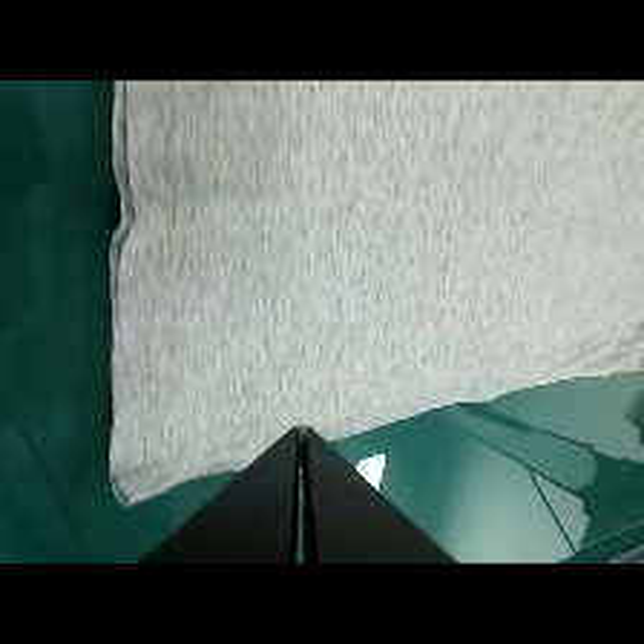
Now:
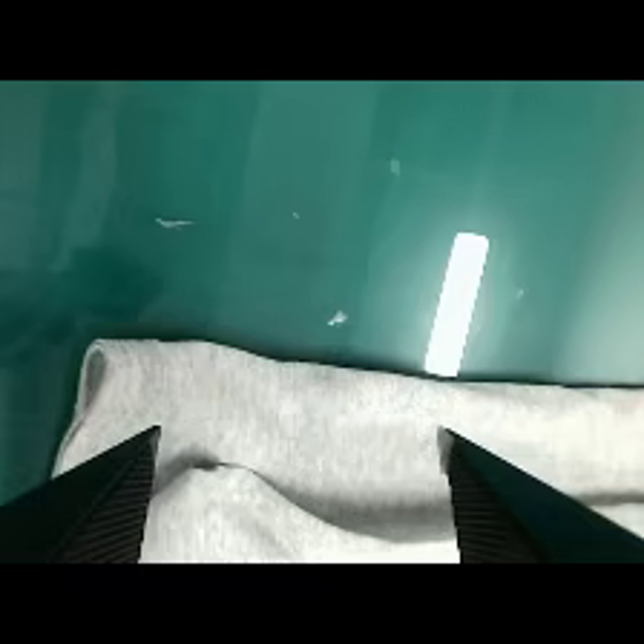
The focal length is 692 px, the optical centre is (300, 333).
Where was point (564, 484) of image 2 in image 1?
[627, 123]
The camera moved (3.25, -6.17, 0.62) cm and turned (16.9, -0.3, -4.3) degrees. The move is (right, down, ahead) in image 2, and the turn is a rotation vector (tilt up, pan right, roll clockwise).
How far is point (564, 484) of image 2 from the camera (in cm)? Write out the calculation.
Match in image 1: (627, 123)
Lens distortion: small
Corrected for the turn = (627, 123) rotated by (-16.9, 0.3, 4.3) degrees = (626, 357)
Parallax in y = 357 - 484 = -127 px
Pixels from centre = 357 - 333 = 24 px
Depth = (focal length · move down - pixels from centre · move ahead) / parallax = (692 · (-6.17) - 24 · 0.62) / (-127) = (-4269.64 - 14.88) / (-127) = -4284.52 / (-127) = 33.7 cm
